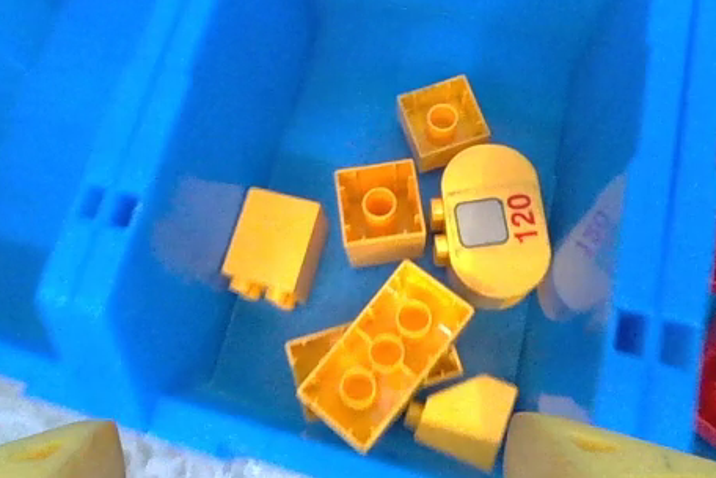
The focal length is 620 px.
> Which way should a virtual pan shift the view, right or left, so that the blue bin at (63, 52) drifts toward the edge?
right
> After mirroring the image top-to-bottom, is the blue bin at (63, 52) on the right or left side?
left
